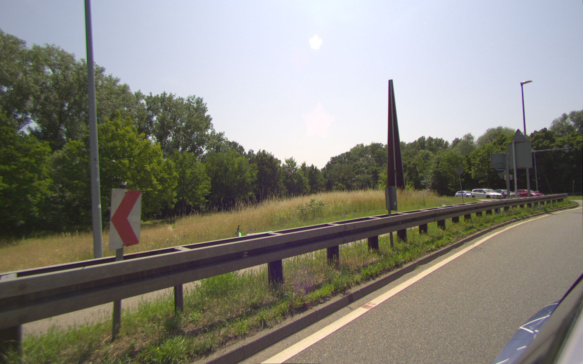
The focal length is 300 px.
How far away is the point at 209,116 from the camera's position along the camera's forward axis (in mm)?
76857

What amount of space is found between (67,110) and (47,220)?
93.3 feet

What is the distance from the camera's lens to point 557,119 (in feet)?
232

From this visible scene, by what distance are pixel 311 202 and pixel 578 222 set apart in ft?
34.8

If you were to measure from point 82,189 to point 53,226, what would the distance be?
5211 mm

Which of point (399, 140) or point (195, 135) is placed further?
point (195, 135)

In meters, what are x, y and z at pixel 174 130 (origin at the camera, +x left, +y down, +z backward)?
(29.90, -12.34, -79.85)

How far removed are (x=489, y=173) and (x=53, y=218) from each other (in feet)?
253

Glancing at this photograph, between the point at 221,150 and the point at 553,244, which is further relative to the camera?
the point at 221,150

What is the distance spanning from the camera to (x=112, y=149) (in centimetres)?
4146

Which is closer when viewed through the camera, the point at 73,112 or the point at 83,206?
the point at 83,206

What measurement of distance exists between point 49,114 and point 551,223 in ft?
232

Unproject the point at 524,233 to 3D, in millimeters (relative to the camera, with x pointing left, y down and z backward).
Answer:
(-7092, 1572, -9028)

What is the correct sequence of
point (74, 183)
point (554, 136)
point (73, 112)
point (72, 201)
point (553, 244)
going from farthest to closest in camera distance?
point (554, 136), point (73, 112), point (72, 201), point (74, 183), point (553, 244)

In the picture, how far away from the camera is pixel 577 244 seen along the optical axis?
7.28 meters

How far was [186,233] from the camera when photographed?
10459mm

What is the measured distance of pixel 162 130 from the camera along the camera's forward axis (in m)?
72.5

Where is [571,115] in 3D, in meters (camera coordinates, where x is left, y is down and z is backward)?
(-65.34, -14.08, -69.39)

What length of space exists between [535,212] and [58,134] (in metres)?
66.8

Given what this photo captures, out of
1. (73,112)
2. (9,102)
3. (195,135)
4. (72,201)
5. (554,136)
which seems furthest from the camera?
(195,135)

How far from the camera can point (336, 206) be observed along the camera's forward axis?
1615 cm

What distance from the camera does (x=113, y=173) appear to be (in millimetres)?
36922

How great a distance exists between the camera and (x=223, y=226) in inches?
434
